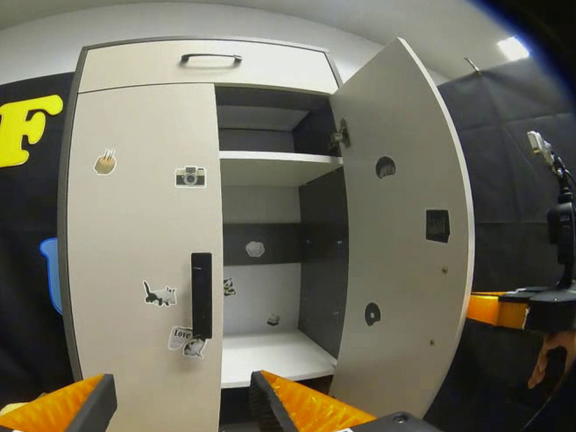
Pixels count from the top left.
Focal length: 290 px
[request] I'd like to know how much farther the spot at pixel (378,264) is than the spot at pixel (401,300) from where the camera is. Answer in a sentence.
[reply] The additional distance from the camera to the spot at pixel (378,264), beyond the spot at pixel (401,300), is 6.4 centimeters.
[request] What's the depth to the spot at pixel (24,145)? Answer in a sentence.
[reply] The spot at pixel (24,145) appears at a camera distance of 59.6 centimeters.
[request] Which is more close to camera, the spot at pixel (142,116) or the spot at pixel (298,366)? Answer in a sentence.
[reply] Of the two, the spot at pixel (142,116) and the spot at pixel (298,366), the one nearest the camera is the spot at pixel (142,116).
